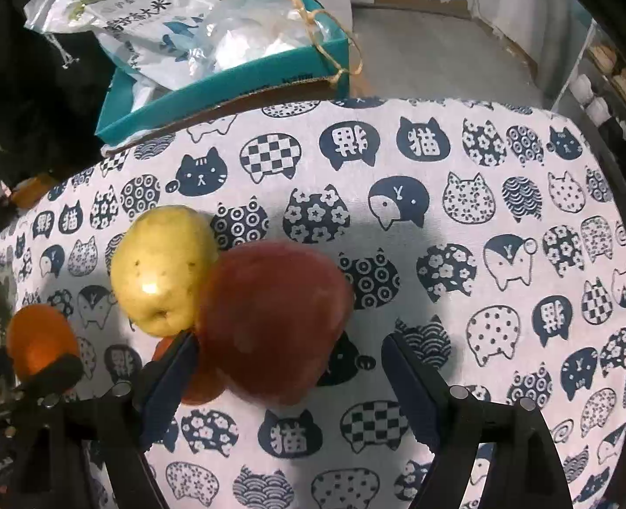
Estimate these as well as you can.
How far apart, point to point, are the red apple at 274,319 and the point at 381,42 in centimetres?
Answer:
113.8 cm
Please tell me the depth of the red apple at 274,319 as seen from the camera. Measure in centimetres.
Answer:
8.9 cm
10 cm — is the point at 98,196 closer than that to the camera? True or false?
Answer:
false
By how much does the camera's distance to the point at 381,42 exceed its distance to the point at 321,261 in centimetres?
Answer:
68.2 cm
